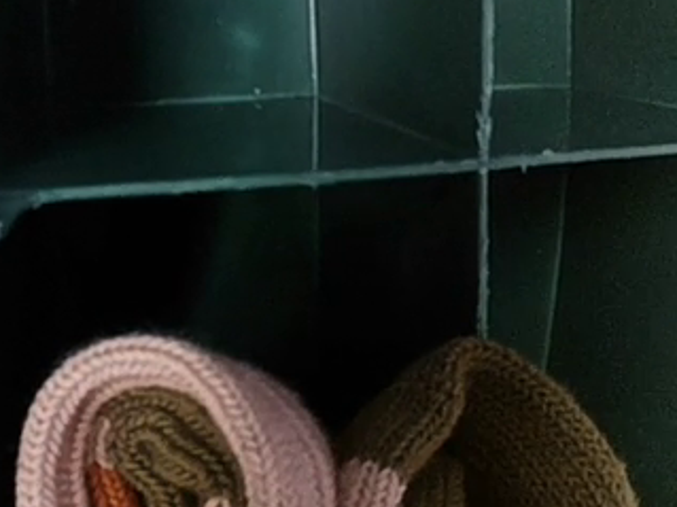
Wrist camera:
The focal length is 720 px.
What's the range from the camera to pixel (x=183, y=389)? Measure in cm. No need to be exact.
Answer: 7
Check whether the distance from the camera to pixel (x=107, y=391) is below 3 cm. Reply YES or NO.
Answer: NO
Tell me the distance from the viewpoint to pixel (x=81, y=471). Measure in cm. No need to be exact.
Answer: 7
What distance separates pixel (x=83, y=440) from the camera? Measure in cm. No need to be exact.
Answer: 7
